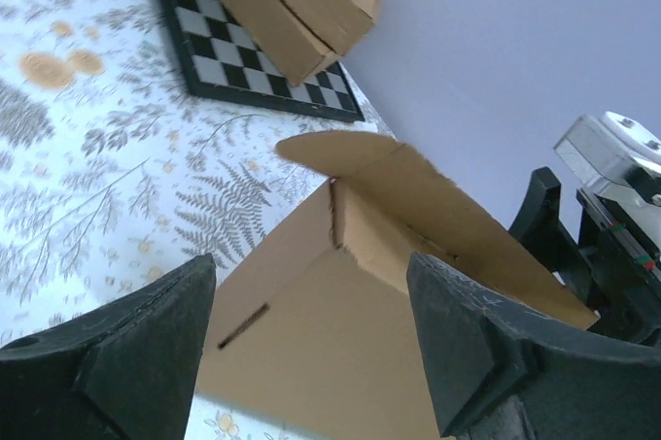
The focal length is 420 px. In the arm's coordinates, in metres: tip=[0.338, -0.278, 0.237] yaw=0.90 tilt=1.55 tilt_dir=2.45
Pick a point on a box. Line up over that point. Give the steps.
Box: pixel (312, 359)
Where the gripper would land: (108, 392)
Gap right in the picture ≈ 0.092 m
Gap up in the picture ≈ 0.016 m
Picture right, in the arm's axes = (cos(yaw), sin(yaw)) = (cos(0.90), sin(0.90)) = (0.622, 0.783)
Picture up, in the arm's axes = (-sin(yaw), cos(yaw)) = (-0.783, 0.622)
Move = gap right × picture right + gap up × picture up = 0.092 × (0.622, 0.783) + 0.016 × (-0.783, 0.622) = (0.045, 0.082) m
Goal = tip + move = (0.338, -0.278) + (0.045, 0.082) = (0.383, -0.196) m
Length of the move = √(0.045² + 0.082²) = 0.094 m
Lined up already (within 0.02 m)? 0.094 ≥ 0.02, so no
